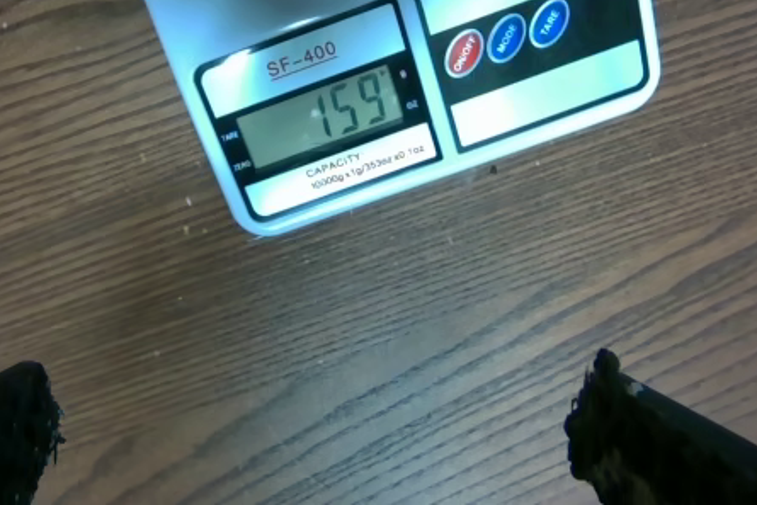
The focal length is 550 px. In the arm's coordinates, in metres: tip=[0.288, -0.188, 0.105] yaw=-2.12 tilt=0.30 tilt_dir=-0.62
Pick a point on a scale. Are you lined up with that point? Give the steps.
Scale: at (388, 55)
Spot straight below the gripper: (316, 242)
Offset right in the picture ≈ 0.022 m
Offset up in the picture ≈ 0.066 m
Picture right, in the arm's axes = (cos(yaw), sin(yaw)) = (cos(-2.12), sin(-2.12)) = (-0.522, -0.853)
Picture up, in the arm's axes = (-sin(yaw), cos(yaw)) = (0.853, -0.522)
Move = offset right × picture right + offset up × picture up = 0.022 × (-0.522, -0.853) + 0.066 × (0.853, -0.522) = (0.045, -0.053) m
Goal = tip + move = (0.288, -0.188) + (0.045, -0.053) = (0.333, -0.241) m
Distance to move = √(0.045² + (-0.053)²) = 0.070 m
Lined up (within 0.02 m)? 0.070 ≥ 0.02, so no
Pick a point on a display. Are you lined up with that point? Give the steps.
Display: at (351, 106)
Spot straight below the gripper: (316, 242)
Offset right in the picture ≈ 0.011 m
Offset up in the picture ≈ 0.050 m
Picture right, in the arm's axes = (cos(yaw), sin(yaw)) = (cos(-2.12), sin(-2.12)) = (-0.522, -0.853)
Picture up, in the arm's axes = (-sin(yaw), cos(yaw)) = (0.853, -0.522)
Move = offset right × picture right + offset up × picture up = 0.011 × (-0.522, -0.853) + 0.050 × (0.853, -0.522) = (0.037, -0.035) m
Goal = tip + move = (0.288, -0.188) + (0.037, -0.035) = (0.325, -0.223) m
Distance to move = √(0.037² + (-0.035)²) = 0.051 m
Lined up (within 0.02 m)? 0.051 ≥ 0.02, so no
